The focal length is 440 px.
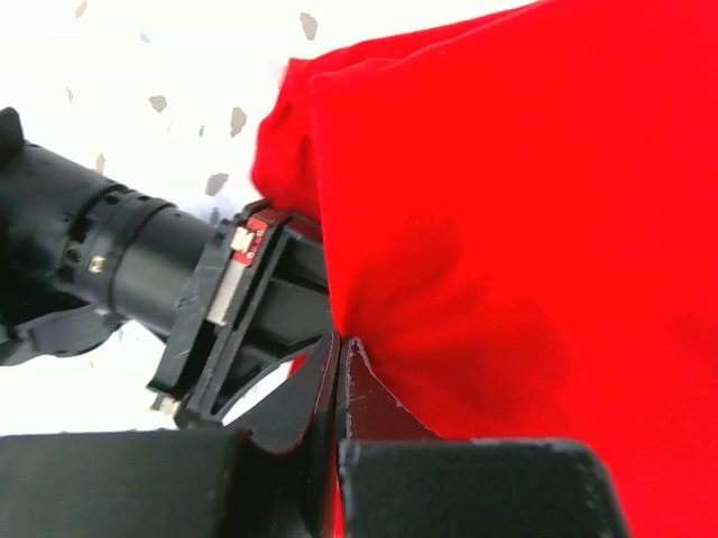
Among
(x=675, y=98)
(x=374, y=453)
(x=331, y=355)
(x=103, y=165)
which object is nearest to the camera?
(x=374, y=453)

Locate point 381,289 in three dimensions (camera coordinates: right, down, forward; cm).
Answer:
(0.6, 0.6, 15.7)

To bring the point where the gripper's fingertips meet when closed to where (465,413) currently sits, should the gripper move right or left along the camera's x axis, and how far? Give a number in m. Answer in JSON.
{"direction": "right", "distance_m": 0.045}

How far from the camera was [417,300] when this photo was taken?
16.1 centimetres

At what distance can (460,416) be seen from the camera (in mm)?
162

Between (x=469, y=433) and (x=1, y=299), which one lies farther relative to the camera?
(x=1, y=299)

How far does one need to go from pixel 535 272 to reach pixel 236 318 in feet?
0.404

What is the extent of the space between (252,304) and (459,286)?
0.087 m

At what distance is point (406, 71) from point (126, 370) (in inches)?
11.36

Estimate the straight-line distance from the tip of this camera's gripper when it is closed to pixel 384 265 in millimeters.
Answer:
33

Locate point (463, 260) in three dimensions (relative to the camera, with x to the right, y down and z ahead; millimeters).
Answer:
(37, -5, 167)

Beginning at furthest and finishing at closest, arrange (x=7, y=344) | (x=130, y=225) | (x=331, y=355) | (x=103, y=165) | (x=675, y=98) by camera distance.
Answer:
1. (x=103, y=165)
2. (x=7, y=344)
3. (x=130, y=225)
4. (x=675, y=98)
5. (x=331, y=355)

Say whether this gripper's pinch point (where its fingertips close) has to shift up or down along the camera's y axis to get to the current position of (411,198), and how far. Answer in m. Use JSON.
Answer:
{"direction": "up", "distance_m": 0.052}

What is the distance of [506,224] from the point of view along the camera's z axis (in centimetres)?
17.2

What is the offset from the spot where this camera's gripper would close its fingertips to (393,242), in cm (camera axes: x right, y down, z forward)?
(1.8, -3.5, 1.3)

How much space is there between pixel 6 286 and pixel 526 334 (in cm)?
23.7

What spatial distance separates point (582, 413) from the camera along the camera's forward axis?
0.169m

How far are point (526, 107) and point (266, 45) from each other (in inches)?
6.42

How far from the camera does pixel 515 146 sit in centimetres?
17.1

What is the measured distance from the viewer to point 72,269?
18.5 centimetres

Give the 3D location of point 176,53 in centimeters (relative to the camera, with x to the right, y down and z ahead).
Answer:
(-12.3, -14.3, 28.1)

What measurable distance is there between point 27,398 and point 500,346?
41.0cm

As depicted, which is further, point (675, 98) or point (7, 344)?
point (7, 344)

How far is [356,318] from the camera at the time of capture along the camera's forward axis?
0.499 ft

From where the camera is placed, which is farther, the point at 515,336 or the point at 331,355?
the point at 515,336

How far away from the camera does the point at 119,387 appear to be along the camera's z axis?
325 mm

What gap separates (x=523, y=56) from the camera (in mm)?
165
